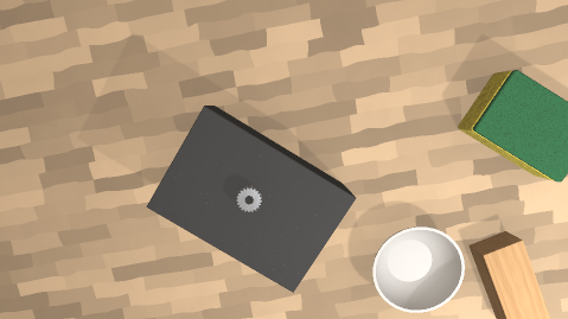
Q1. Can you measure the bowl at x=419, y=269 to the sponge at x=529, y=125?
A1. Approx. 18.7 centimeters

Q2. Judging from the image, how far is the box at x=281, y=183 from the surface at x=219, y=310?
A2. Approx. 19.6 centimeters

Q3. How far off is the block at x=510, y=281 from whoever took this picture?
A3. Approx. 44.8 centimeters

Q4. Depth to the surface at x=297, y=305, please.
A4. Approx. 47.6 centimeters

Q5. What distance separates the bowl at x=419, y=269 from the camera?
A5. Approx. 47.2 centimeters

